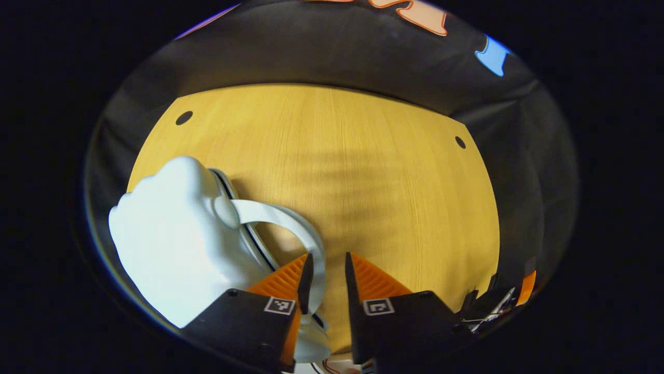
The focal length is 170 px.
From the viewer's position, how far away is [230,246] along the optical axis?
5.05 inches

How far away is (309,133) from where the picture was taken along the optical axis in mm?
322

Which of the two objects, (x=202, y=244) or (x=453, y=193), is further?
(x=453, y=193)

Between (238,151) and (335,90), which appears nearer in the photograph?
(238,151)

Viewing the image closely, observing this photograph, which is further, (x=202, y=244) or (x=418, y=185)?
(x=418, y=185)

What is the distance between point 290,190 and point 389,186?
0.620ft

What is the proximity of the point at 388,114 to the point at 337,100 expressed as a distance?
0.477 feet

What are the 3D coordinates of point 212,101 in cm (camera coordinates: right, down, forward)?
(-33.8, -28.4, 31.3)

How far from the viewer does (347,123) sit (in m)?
0.35

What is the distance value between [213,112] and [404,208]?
0.52 meters

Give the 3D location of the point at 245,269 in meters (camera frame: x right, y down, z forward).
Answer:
(-0.081, 0.085, 0.124)

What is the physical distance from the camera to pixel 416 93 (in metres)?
0.37

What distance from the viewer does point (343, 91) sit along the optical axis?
39.2 cm

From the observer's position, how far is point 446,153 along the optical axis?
0.39 metres

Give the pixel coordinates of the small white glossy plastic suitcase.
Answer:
(171,239)

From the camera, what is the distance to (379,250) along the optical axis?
10.55 inches

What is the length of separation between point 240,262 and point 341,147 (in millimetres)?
283

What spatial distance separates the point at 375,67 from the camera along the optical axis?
294 mm
